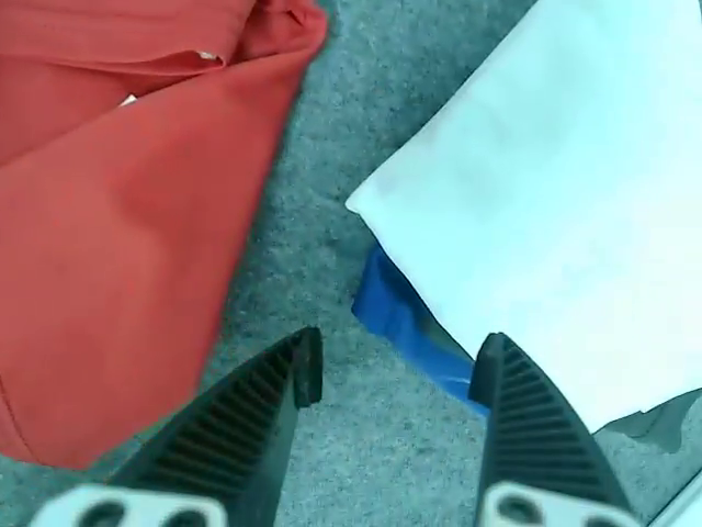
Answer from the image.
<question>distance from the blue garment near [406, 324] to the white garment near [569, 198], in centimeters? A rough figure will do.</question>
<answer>Around 9cm, point to point.</answer>
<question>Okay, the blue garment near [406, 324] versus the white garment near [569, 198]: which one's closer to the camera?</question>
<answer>Closer: the white garment</answer>
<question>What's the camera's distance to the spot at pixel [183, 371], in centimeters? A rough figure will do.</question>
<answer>It's 24cm away.</answer>
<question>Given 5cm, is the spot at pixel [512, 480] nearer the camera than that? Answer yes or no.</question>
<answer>no</answer>
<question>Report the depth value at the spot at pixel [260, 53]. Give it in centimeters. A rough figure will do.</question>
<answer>The camera is 21cm from the spot at pixel [260, 53].</answer>
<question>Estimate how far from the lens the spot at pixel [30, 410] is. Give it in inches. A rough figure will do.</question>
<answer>It's about 9in away.</answer>
